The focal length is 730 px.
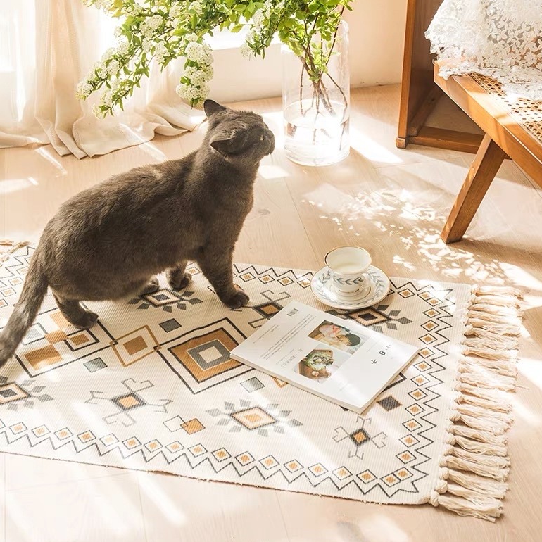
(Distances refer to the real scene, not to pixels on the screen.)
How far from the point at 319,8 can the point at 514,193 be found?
0.81 metres

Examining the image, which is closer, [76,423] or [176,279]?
[76,423]

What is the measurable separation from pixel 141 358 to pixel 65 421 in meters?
0.23

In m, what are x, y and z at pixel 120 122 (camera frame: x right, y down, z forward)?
(-0.52, -0.51, 2.51)

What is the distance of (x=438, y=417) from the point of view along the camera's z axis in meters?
1.51

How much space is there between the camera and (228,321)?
5.86 ft

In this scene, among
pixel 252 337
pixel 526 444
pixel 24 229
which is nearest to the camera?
pixel 526 444

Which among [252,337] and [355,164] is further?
[355,164]

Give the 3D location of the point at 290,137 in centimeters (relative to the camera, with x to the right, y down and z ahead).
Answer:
(6, -43, 235)

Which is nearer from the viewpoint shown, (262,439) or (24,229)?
(262,439)

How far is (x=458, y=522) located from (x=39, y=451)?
2.70ft

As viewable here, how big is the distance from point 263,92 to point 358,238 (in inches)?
36.1

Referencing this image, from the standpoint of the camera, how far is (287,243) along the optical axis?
80.1 inches

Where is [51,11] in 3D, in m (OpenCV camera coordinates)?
(-0.68, -0.80, 2.27)

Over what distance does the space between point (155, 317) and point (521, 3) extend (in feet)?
3.98

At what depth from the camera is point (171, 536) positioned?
4.35 ft

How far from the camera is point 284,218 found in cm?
212

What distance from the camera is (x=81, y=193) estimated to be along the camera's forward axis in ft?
5.49

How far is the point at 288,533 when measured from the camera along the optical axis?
1.32 metres

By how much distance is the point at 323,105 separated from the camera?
90.2 inches

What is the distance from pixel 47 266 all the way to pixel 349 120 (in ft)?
3.84

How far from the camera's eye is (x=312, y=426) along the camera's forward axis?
1.50 meters

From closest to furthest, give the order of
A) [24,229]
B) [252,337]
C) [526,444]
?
[526,444]
[252,337]
[24,229]
